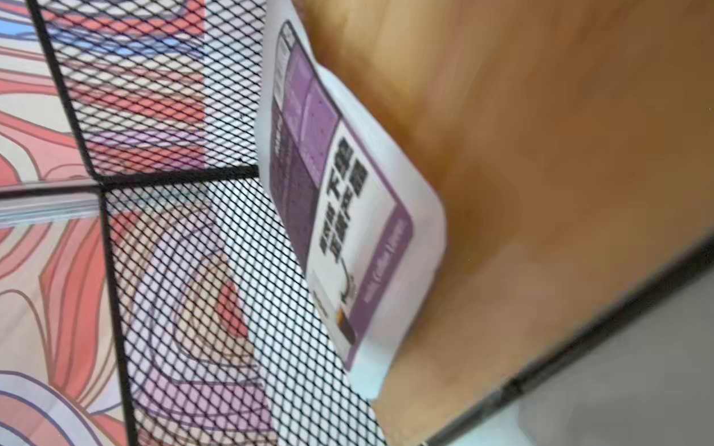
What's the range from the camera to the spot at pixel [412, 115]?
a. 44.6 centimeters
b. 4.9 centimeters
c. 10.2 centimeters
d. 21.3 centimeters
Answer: c
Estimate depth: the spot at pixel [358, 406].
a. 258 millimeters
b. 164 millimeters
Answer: b
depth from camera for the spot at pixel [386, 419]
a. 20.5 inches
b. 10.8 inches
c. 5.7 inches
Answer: c
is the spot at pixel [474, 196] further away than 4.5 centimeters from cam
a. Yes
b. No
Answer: a
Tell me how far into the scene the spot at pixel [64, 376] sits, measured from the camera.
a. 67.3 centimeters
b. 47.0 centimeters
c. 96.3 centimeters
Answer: b
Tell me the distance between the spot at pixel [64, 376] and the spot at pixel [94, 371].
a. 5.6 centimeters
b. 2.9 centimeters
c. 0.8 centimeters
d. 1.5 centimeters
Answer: b
